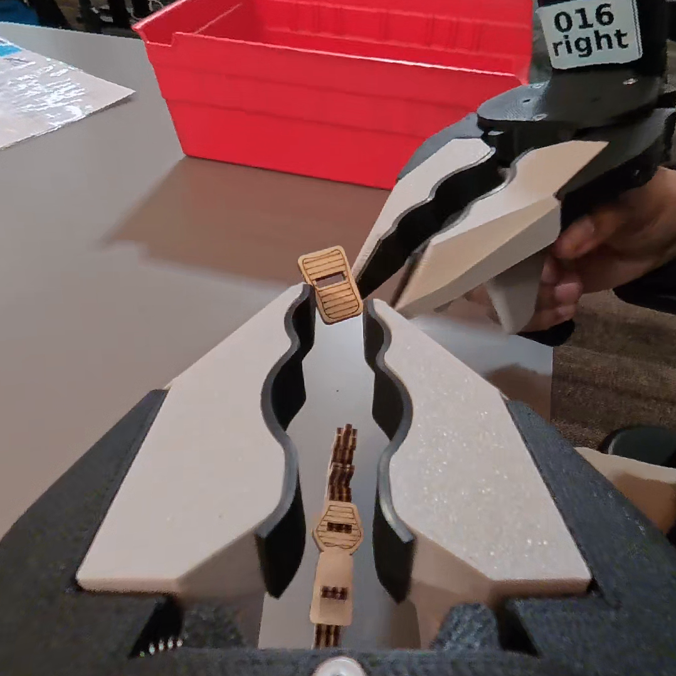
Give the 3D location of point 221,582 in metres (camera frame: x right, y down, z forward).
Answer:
(-0.015, 0.032, 0.065)

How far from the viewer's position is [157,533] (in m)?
0.07

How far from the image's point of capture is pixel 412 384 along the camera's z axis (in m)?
0.10

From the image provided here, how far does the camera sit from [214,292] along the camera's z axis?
332mm

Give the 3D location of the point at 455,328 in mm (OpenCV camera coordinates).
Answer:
(74, -5, 311)

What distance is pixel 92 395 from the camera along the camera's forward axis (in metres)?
0.27

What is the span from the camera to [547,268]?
0.23m

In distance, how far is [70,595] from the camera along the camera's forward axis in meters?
0.06

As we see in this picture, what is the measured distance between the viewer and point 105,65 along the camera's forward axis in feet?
1.96

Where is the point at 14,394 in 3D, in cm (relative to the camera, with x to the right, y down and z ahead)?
(-17.3, 3.1, 27.4)

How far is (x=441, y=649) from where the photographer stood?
56 millimetres

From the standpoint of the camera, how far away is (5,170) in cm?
43.4
